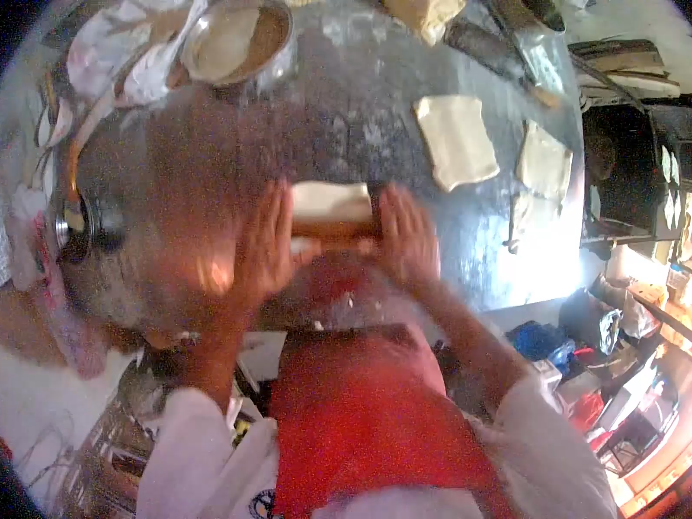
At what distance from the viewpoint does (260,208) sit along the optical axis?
37.9cm

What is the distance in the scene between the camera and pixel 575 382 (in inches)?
39.70

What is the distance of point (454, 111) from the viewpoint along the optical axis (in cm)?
38.8

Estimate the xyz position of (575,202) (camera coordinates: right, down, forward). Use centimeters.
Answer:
(54.4, -14.1, 44.7)

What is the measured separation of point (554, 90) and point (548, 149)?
16.6cm

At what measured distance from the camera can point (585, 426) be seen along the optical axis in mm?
721

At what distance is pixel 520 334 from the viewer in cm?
145.9

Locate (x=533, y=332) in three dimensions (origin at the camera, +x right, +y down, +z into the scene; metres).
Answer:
(1.275, 0.499, 1.437)

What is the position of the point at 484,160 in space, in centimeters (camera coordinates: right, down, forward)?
(24.9, -18.2, 41.2)

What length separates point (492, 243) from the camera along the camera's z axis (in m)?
0.464

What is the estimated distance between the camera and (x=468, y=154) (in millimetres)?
408

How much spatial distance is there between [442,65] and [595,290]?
2059 millimetres

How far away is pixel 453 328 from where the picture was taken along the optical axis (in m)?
0.368

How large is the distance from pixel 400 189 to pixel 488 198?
18.1 centimetres

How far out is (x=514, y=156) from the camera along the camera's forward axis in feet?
1.357
